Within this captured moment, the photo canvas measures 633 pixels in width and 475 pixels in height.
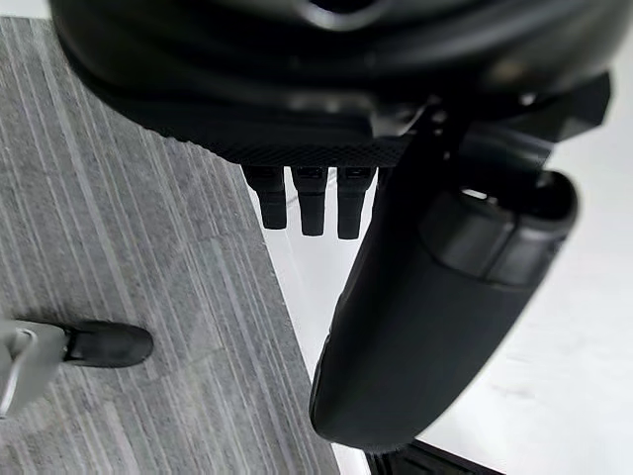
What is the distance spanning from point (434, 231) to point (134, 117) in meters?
0.058

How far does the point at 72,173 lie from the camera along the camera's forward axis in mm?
487

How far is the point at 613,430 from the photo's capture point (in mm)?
236

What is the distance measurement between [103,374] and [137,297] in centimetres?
13.0

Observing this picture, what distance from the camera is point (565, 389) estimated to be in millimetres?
258

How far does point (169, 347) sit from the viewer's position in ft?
1.744

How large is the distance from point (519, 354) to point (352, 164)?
0.956 feet

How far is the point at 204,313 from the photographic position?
0.570m

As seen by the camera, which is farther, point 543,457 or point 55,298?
point 55,298

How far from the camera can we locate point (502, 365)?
297 mm

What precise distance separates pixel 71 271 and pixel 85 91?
0.311 m

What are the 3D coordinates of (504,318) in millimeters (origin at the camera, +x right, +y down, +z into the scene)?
(30, 11, 51)

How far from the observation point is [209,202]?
601 mm

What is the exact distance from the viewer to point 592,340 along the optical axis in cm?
23.2

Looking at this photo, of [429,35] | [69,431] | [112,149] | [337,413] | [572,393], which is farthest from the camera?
[112,149]

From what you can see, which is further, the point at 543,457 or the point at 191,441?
the point at 191,441

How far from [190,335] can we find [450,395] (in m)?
0.582

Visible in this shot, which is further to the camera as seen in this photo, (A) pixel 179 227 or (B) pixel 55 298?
(A) pixel 179 227

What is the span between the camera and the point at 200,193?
1.948 ft

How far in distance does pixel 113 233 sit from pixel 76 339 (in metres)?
0.178

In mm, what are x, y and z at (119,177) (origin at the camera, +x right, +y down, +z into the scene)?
(-373, -130, 521)

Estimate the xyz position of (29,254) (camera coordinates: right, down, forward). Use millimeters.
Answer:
(-462, 6, 447)

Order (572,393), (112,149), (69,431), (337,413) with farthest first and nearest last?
(112,149) > (69,431) > (572,393) > (337,413)
